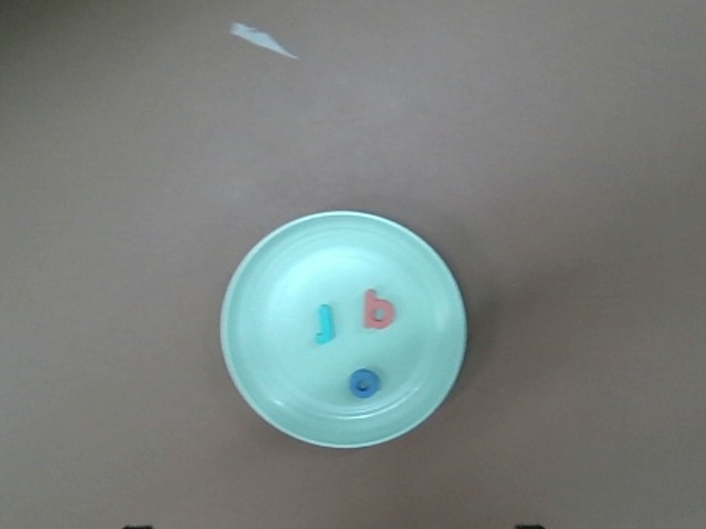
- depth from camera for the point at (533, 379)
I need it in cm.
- 51.3cm or so.
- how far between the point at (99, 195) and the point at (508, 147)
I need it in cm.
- Somewhere around 33.7cm.
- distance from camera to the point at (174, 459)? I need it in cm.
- The camera is 53.2cm from the point at (174, 459).
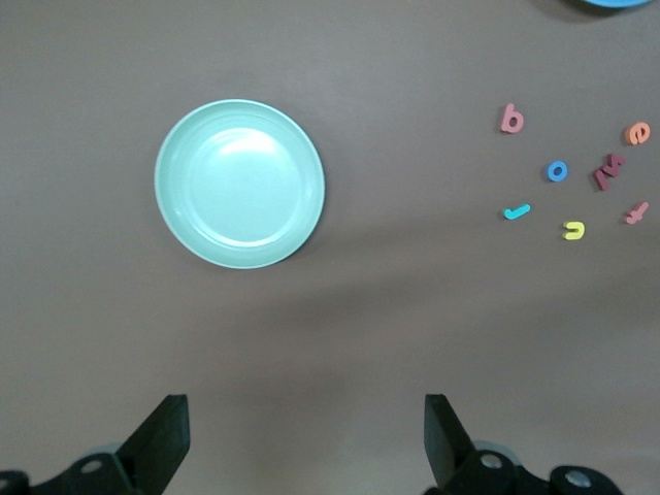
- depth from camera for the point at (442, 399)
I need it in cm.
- 14.4cm or so.
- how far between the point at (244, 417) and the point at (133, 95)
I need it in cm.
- Somewhere around 44.4cm.
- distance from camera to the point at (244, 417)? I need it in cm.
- The camera is 56.5cm from the point at (244, 417).
